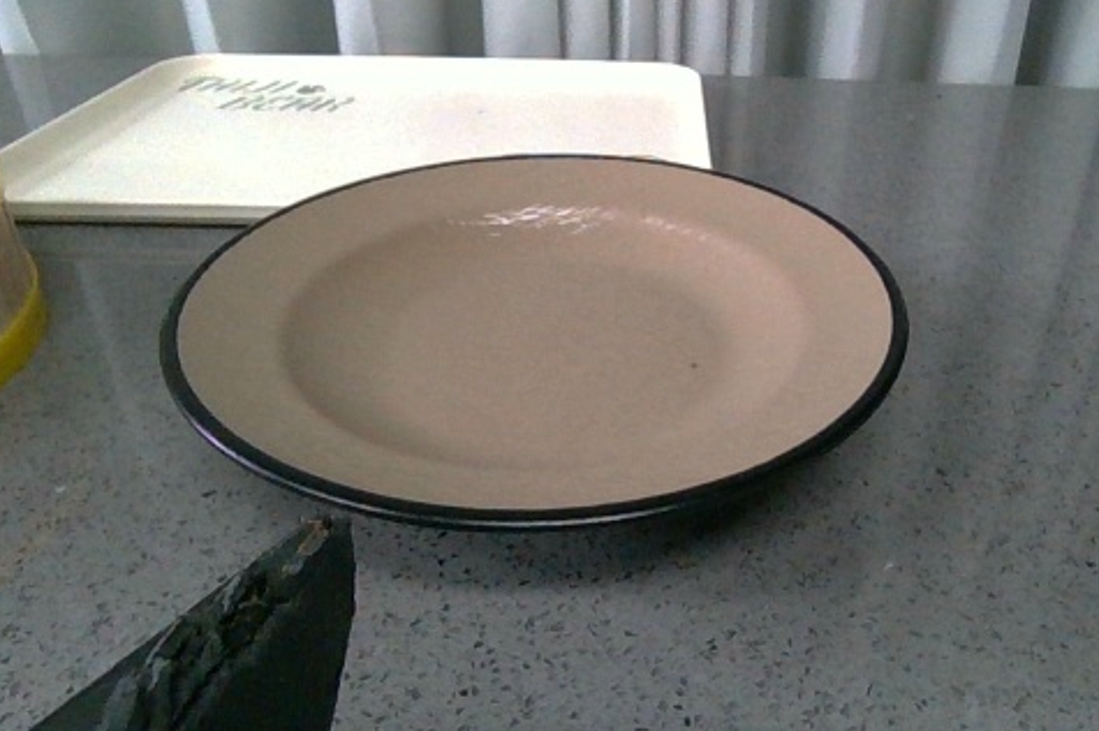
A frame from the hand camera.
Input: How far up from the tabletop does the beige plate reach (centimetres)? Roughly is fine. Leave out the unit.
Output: 5
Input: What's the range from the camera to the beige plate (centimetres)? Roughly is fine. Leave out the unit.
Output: 32
